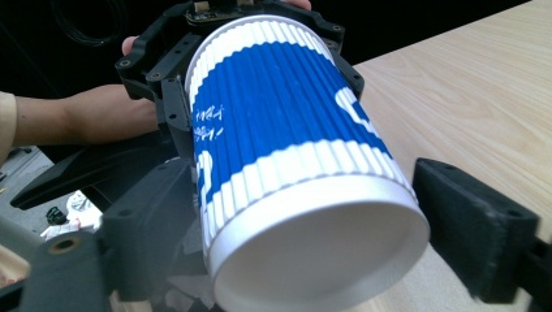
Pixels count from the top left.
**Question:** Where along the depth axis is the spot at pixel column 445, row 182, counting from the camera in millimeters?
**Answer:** I'd estimate 79 millimetres.

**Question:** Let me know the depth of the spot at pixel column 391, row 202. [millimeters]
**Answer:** It's 61 millimetres away.

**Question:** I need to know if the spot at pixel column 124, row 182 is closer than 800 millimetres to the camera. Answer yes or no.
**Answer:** yes

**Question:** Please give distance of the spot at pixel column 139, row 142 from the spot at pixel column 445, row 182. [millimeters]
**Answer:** I get 365 millimetres.

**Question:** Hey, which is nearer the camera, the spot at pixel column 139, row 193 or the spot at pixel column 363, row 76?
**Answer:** It's the spot at pixel column 139, row 193.

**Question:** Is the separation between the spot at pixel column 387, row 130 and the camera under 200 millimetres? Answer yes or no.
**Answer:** no

